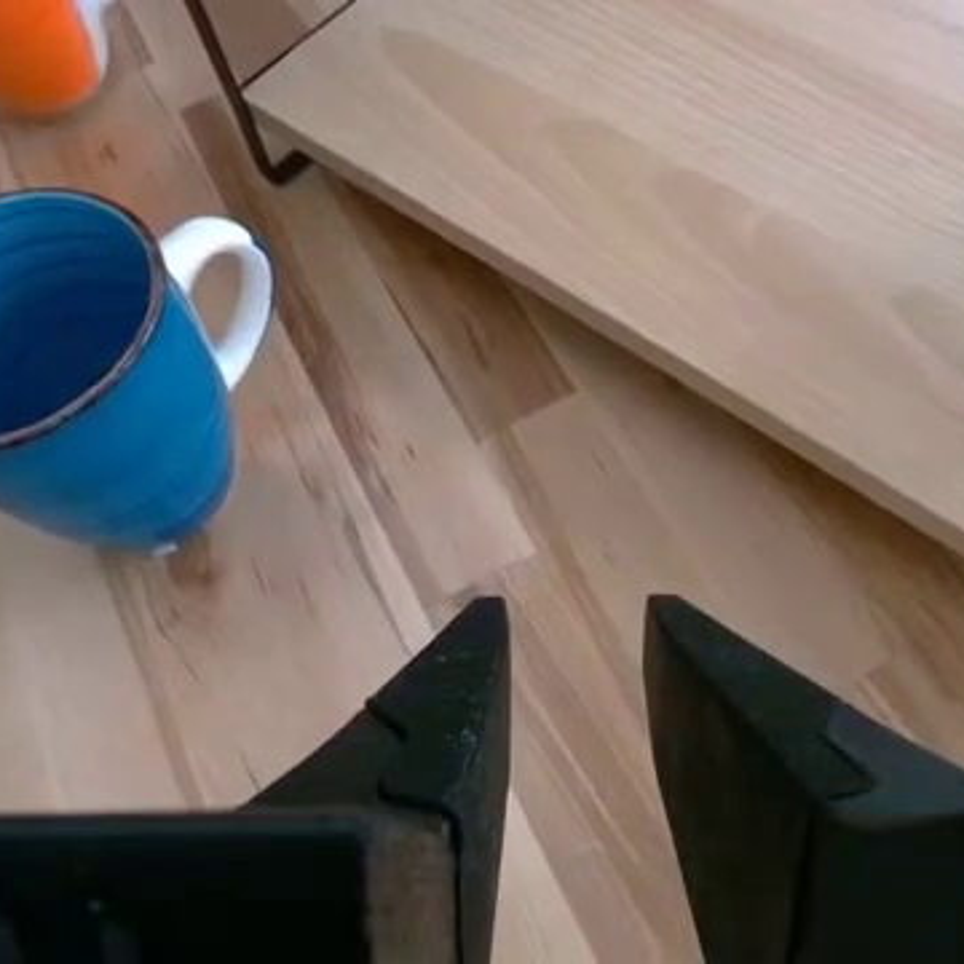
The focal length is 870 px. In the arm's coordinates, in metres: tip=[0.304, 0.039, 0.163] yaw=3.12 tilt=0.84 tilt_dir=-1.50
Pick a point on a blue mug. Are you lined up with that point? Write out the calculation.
Blue mug: at (36, 370)
Going straight down, the gripper lands at: (591, 812)
Gap right in the picture ~ -0.177 m
Gap up in the picture ~ 0.132 m
Picture right, in the arm's axes = (cos(yaw), sin(yaw)) = (cos(3.12), sin(3.12)) = (-1.000, 0.022)
Picture up, in the arm's axes = (-sin(yaw), cos(yaw)) = (-0.022, -1.000)
Move = gap right * picture right + gap up * picture up = -0.177 * (-1.000, 0.022) + 0.132 * (-0.022, -1.000) = (0.174, -0.136) m
Target = tip + move = (0.304, 0.039) + (0.174, -0.136) = (0.478, -0.097) m
Length of the move = sqrt(0.174**2 + (-0.136)**2) = 0.221 m
Lined up (within 0.02 m)? 0.221 >= 0.02, so no
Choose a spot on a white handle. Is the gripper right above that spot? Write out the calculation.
White handle: at (207, 239)
Going straight down, the gripper lands at: (591, 812)
Gap right in the picture ~ -0.110 m
Gap up in the picture ~ 0.158 m
Picture right, in the arm's axes = (cos(yaw), sin(yaw)) = (cos(3.12), sin(3.12)) = (-1.000, 0.022)
Picture up, in the arm's axes = (-sin(yaw), cos(yaw)) = (-0.022, -1.000)
Move = gap right * picture right + gap up * picture up = -0.110 * (-1.000, 0.022) + 0.158 * (-0.022, -1.000) = (0.107, -0.160) m
Target = tip + move = (0.304, 0.039) + (0.107, -0.160) = (0.411, -0.121) m
Length of the move = sqrt(0.107**2 + (-0.160)**2) = 0.192 m
Lined up (within 0.02 m)? 0.192 >= 0.02, so no
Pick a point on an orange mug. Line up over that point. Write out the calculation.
Orange mug: at (22, 49)
Going straight down, the gripper lands at: (591, 812)
Gap right in the picture ~ -0.234 m
Gap up in the picture ~ 0.309 m
Picture right, in the arm's axes = (cos(yaw), sin(yaw)) = (cos(3.12), sin(3.12)) = (-1.000, 0.022)
Picture up, in the arm's axes = (-sin(yaw), cos(yaw)) = (-0.022, -1.000)
Move = gap right * picture right + gap up * picture up = -0.234 * (-1.000, 0.022) + 0.309 * (-0.022, -1.000) = (0.227, -0.314) m
Target = tip + move = (0.304, 0.039) + (0.227, -0.314) = (0.531, -0.275) m
Length of the move = sqrt(0.227**2 + (-0.314)**2) = 0.387 m
Lined up to begin with (within 0.02 m)? 0.387 >= 0.02, so no
